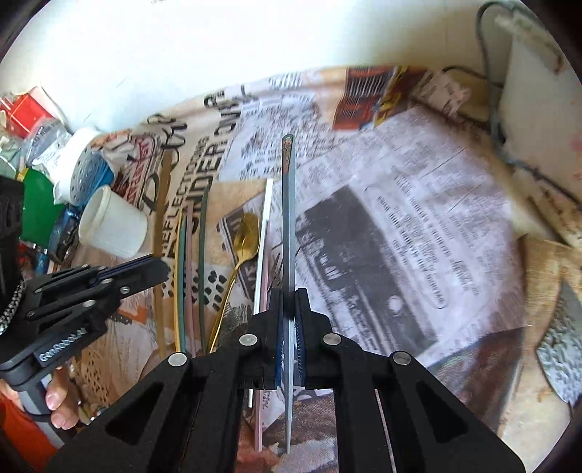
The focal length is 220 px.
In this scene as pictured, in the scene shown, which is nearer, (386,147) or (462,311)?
(462,311)

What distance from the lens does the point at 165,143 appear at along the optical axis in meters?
0.39

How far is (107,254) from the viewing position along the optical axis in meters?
0.33

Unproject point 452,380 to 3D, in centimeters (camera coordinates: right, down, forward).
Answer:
(13.9, 11.5, 11.9)

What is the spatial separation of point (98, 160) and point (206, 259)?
39.2 centimetres

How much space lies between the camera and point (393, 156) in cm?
21.0

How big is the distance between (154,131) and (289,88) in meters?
0.30

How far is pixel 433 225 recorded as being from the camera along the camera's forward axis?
6.77 inches

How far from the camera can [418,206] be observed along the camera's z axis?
0.18 metres

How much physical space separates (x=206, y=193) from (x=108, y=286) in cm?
20.0

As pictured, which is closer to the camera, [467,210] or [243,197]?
[467,210]

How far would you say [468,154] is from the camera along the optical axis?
0.588 ft

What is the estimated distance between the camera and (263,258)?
21.6 cm

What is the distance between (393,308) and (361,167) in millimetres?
144

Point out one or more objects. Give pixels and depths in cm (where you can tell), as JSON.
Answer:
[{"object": "white stick", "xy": [264, 233], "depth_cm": 22.4}, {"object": "grey chopstick", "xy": [288, 218], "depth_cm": 10.7}, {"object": "perforated white lid", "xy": [82, 171]}, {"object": "gold spoon", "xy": [244, 237], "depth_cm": 22.0}]

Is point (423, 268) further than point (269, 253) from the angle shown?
No

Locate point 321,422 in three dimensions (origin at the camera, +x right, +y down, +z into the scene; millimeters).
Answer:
(31, 155, 143)

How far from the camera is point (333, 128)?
0.25m
